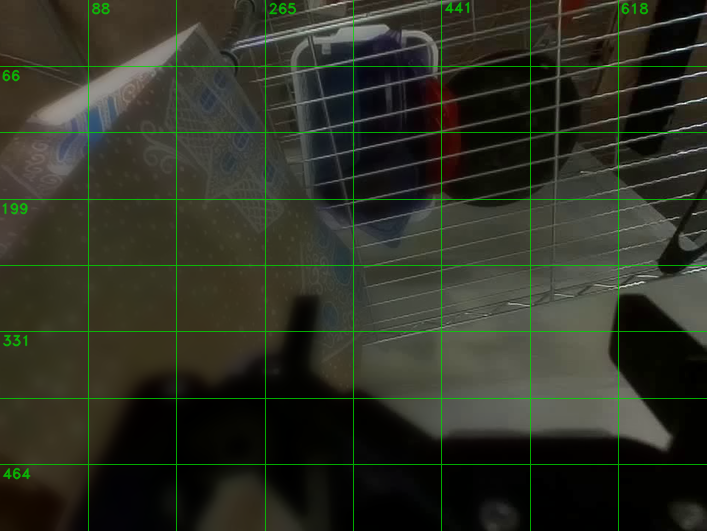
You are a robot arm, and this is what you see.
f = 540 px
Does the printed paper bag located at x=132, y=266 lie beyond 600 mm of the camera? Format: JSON {"value": false}
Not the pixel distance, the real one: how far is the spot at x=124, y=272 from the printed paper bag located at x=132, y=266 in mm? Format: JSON {"value_mm": 7}
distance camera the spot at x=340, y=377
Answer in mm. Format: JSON {"value_mm": 485}
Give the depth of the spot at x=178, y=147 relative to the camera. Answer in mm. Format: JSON {"value_mm": 372}
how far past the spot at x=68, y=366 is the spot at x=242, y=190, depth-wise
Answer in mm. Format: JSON {"value_mm": 160}
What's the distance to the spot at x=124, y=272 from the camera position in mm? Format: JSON {"value_mm": 302}
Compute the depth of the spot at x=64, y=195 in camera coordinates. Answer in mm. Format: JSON {"value_mm": 281}
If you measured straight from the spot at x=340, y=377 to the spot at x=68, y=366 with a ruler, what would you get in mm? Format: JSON {"value_mm": 260}
